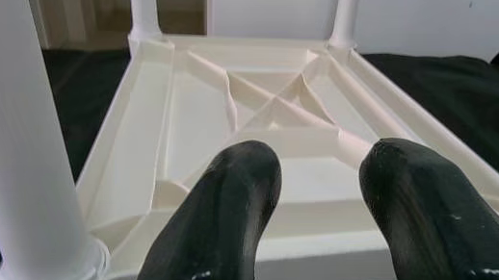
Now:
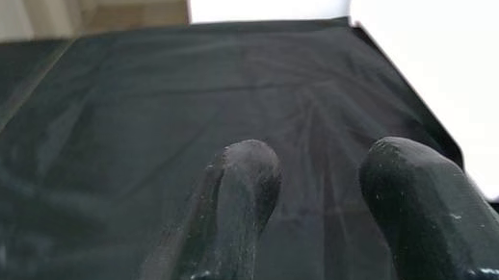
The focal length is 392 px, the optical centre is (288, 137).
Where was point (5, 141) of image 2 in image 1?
hidden
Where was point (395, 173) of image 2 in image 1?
on the gripper
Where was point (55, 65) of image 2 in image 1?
[63, 84]
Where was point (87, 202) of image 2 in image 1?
hidden
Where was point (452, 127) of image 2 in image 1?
hidden
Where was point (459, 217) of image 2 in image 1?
on the gripper
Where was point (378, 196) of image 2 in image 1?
on the gripper
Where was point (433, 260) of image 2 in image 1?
on the gripper
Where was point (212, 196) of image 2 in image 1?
on the gripper
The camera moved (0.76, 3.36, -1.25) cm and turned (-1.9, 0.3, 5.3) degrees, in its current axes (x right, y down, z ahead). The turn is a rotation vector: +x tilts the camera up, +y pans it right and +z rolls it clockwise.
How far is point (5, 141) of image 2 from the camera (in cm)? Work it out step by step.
Same point in image 1: hidden, so can't triangulate
Depth by eye ≈ 33.4 cm
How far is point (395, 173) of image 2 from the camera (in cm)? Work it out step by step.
Same point in image 1: it moves with the camera, so can't triangulate
Depth by eye ≈ 8.1 cm
